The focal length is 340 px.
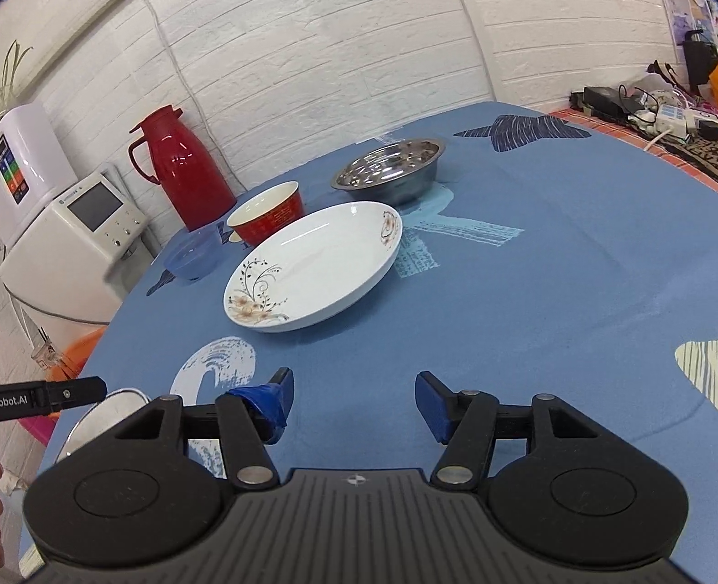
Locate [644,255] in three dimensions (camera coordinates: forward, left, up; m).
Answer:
(0.188, -0.214, 0.027)

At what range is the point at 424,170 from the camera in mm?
345

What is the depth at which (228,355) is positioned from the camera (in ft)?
0.950

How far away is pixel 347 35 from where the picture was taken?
1.969ft

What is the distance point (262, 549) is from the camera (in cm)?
3.8

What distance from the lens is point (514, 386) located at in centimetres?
16.9

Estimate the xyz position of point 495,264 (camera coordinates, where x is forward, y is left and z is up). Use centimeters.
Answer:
(24.9, -10.6, 2.2)

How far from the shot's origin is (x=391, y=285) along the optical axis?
279mm

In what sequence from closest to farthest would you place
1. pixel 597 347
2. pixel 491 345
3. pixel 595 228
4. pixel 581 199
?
pixel 597 347 → pixel 491 345 → pixel 595 228 → pixel 581 199

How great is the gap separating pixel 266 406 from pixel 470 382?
126mm

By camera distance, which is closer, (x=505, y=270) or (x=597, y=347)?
(x=597, y=347)

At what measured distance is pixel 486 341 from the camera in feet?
0.656

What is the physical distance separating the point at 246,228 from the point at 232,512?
1.255 ft

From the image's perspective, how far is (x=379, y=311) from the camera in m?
0.259

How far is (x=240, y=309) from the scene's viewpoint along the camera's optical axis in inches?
11.81

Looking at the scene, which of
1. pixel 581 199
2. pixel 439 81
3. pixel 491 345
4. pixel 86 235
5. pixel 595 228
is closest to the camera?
pixel 491 345

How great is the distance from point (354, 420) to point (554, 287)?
0.524 feet

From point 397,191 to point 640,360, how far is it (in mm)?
284

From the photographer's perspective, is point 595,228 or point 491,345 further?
point 595,228

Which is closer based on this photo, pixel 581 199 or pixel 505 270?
pixel 505 270

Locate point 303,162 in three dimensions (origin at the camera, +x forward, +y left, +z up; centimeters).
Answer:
(77.0, 13.2, 30.9)

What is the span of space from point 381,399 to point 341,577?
0.545 feet

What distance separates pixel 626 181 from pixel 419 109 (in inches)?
22.42
